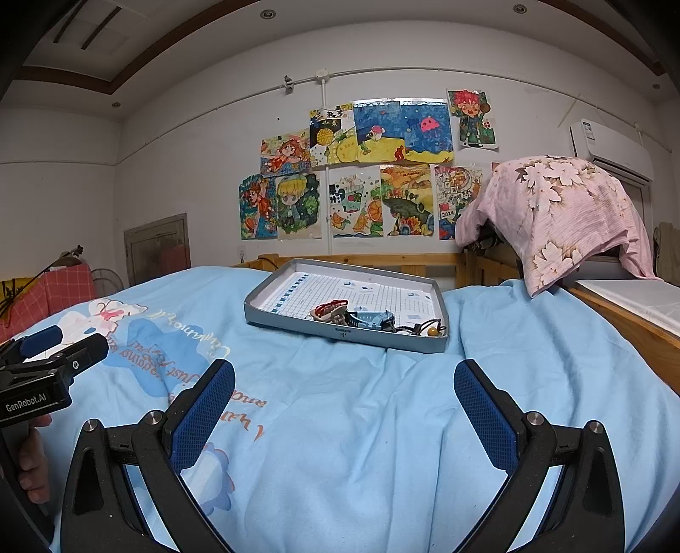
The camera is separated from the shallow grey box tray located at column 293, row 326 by 42 cm.
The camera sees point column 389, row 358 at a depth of 36 cm.
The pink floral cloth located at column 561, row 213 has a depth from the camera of 40 cm.
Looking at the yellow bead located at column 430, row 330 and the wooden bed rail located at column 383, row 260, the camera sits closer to the yellow bead.
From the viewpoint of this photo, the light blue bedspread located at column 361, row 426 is 23 cm away.
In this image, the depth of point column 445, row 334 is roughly 38 cm.
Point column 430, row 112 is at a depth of 108 cm.
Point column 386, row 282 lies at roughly 61 cm from the camera.
